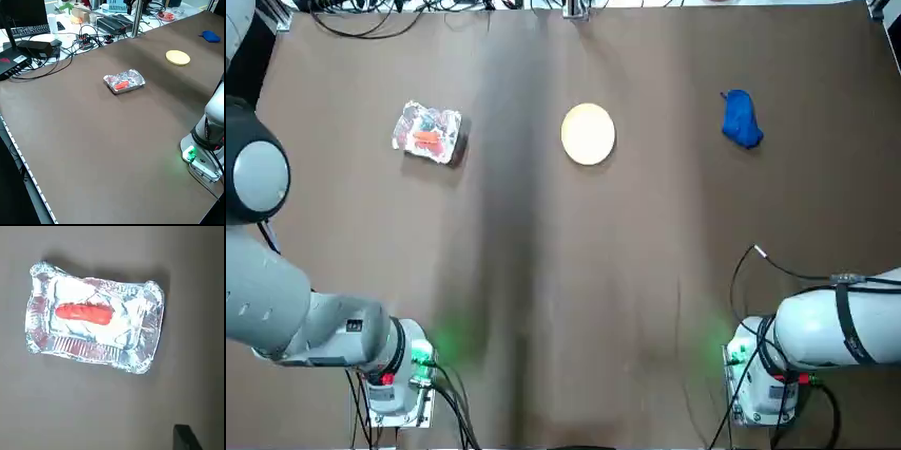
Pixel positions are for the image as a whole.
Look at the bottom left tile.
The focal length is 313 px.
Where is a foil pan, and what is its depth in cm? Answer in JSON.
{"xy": [39, 329], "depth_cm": 52.7}
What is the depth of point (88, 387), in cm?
59.0
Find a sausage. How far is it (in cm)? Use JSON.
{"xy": [84, 313], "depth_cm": 52.8}
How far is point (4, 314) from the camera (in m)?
0.565
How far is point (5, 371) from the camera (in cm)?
59.2
